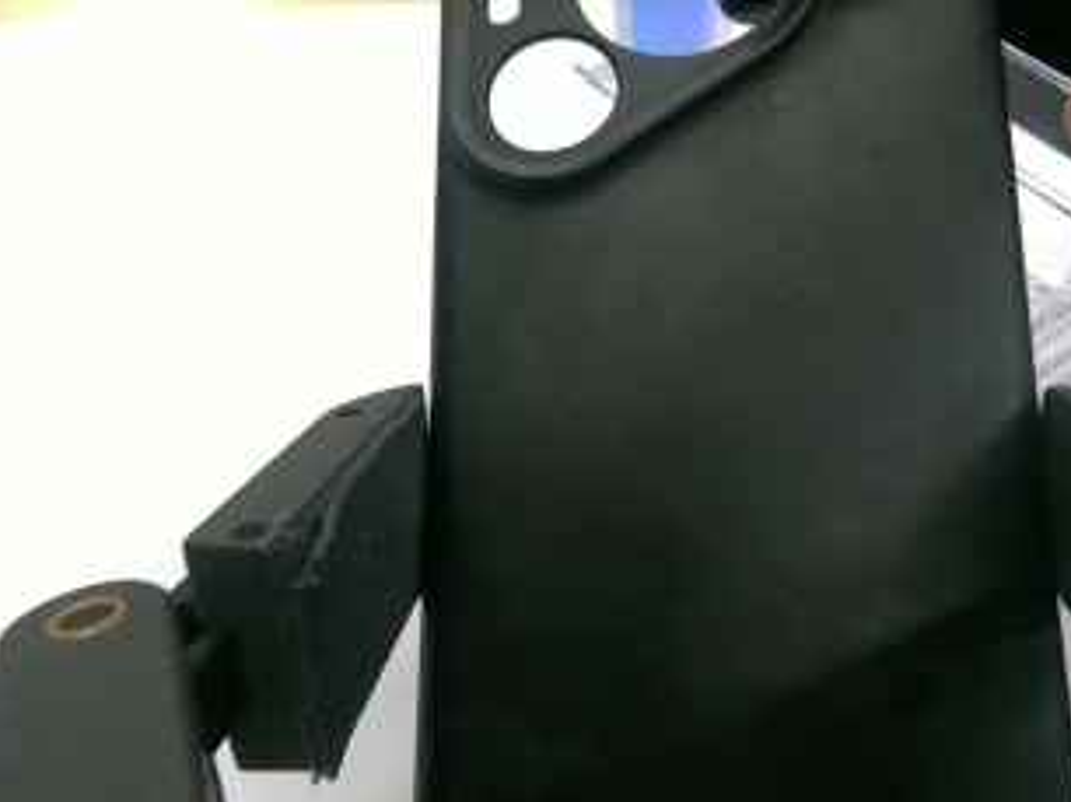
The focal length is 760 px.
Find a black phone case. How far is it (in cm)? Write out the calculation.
Position in the image: (747, 653)
Edge pixels: (432, 420), (1037, 420)
Apparent span = 1037 - 432 = 605 px
True span ≈ 7.5 cm
Depth = focal length · true span / apparent span = 760 · 7.5 / 605 = 9.4 cm
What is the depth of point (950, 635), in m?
0.088
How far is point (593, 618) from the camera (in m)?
0.091
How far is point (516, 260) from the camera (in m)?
0.099
